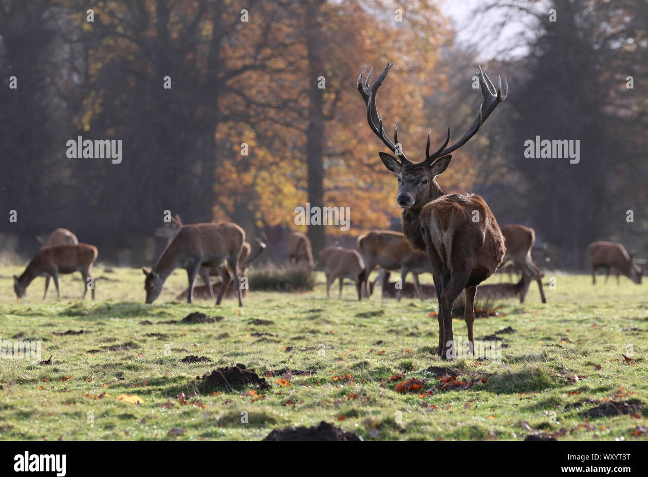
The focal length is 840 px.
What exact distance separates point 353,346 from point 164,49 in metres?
24.6

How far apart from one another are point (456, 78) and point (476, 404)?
38.6 meters

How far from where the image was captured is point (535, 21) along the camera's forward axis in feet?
118

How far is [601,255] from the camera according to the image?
2752 cm

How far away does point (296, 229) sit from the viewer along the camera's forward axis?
3972 cm

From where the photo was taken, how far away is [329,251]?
778 inches

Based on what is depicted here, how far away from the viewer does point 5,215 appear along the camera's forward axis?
32.9 meters

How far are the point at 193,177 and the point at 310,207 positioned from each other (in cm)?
474

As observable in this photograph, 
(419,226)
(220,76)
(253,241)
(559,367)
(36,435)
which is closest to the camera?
(36,435)

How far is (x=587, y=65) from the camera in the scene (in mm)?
35732

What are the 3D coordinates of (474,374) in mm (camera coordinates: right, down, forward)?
(1262, 1137, 7027)

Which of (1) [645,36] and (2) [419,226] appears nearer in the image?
(2) [419,226]

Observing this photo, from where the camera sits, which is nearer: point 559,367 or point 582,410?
point 582,410

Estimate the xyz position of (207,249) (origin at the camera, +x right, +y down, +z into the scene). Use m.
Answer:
(-2.14, 0.20, 15.44)

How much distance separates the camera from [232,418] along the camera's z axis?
5.62 meters

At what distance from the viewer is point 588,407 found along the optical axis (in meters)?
5.91

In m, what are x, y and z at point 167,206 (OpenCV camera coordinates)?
(-5.96, -1.22, 31.99)

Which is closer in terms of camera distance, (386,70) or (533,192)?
(386,70)

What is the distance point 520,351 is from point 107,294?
38.0ft

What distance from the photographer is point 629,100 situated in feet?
125

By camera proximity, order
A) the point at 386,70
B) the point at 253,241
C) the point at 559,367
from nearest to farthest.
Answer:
the point at 559,367 → the point at 386,70 → the point at 253,241

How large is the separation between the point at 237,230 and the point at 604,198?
24396 millimetres

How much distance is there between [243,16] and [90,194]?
920cm
